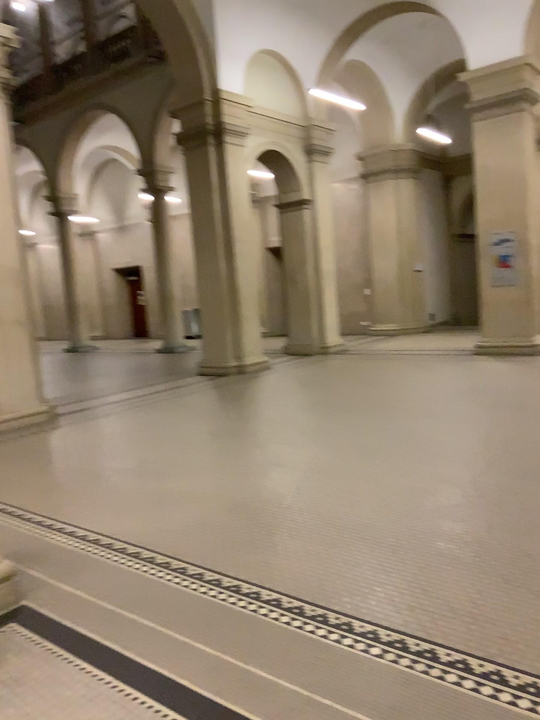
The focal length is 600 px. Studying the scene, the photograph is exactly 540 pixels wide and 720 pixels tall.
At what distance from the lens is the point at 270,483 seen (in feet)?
14.4

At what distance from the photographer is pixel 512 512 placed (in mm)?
3523

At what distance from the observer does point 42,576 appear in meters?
3.18

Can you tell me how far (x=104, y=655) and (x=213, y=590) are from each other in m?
0.62

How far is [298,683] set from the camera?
2.17m

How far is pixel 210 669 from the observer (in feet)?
7.46

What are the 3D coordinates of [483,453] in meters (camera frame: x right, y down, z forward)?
(1.67, 0.78, 4.64)

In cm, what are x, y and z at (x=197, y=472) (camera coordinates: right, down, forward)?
(-57, 95, 474)

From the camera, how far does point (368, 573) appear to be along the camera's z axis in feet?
9.57

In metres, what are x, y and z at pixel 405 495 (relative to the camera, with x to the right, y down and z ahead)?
(0.90, 0.94, 3.94)

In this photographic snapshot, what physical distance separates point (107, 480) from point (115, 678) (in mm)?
2501

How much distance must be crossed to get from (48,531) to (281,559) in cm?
162

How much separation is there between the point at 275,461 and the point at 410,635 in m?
2.57

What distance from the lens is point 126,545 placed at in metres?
3.48

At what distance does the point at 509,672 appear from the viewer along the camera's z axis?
6.98 feet

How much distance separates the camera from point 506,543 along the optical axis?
3139 mm
